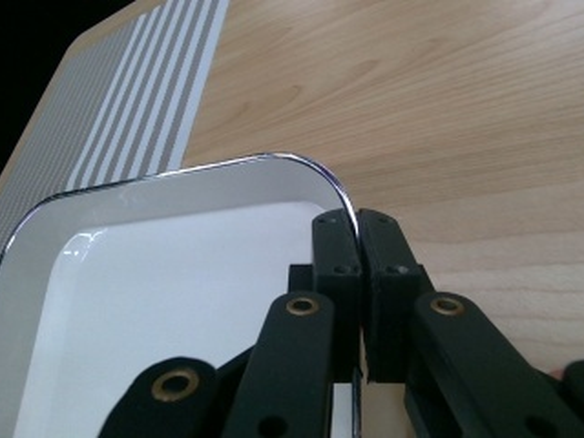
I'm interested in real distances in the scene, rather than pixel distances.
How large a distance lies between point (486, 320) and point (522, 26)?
169 millimetres

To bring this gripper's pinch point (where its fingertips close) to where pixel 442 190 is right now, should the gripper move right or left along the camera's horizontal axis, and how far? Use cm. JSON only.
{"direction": "right", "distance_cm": 4.7}

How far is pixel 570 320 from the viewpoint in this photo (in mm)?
119

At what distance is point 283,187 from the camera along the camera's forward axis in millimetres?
142

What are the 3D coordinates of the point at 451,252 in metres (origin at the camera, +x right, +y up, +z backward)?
(0.062, -0.013, -0.149)

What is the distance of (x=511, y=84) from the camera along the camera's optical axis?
0.541ft

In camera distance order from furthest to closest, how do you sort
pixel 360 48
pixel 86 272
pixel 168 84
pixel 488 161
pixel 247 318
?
pixel 168 84, pixel 360 48, pixel 86 272, pixel 488 161, pixel 247 318

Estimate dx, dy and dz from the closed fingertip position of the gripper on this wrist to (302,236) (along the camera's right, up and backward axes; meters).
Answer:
(-0.013, 0.000, -0.027)

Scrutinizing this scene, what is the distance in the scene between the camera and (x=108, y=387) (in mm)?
155

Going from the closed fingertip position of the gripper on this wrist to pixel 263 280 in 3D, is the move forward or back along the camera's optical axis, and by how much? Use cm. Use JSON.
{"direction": "forward", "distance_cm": 2.8}

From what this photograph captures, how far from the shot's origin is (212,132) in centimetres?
27.6

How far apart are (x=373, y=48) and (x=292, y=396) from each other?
8.48 inches

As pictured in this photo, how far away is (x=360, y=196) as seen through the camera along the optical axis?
0.607 feet

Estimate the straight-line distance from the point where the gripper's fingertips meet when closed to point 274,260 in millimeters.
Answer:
38

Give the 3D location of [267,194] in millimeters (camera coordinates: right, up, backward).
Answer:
(-9, 9, -150)

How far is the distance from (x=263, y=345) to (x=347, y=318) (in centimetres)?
2.2

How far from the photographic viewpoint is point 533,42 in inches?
6.59

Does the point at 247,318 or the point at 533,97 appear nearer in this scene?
the point at 247,318

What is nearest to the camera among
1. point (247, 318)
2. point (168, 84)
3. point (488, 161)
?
point (247, 318)

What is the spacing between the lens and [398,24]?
22.1 centimetres

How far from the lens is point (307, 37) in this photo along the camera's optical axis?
26.4 centimetres

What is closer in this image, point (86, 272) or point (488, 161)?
point (488, 161)

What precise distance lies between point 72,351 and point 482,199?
0.177m

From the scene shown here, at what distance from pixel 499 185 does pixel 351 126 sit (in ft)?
0.274

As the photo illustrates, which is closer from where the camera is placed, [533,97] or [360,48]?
[533,97]

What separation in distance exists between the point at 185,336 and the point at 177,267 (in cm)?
3.1

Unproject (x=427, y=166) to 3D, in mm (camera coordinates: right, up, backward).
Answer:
(60, 23, -171)
